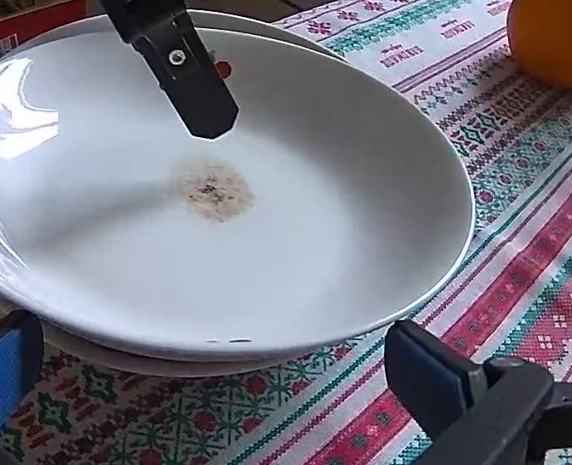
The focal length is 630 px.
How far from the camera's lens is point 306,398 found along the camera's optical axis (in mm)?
210

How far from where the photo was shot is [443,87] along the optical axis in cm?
35.7

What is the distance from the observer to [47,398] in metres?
0.190

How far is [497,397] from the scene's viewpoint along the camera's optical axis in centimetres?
8.6

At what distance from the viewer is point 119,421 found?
0.191 metres

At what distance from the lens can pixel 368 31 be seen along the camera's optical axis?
1.235 ft

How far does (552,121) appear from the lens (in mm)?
359

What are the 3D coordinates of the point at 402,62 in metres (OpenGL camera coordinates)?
(0.071, 0.100, -0.366)

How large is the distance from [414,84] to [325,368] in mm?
195

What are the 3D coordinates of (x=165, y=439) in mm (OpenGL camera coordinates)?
(-37, -66, -190)

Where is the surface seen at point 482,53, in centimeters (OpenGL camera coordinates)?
(13.3, 11.6, -39.7)

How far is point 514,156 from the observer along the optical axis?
32.6 centimetres

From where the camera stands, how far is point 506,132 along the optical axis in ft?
1.109
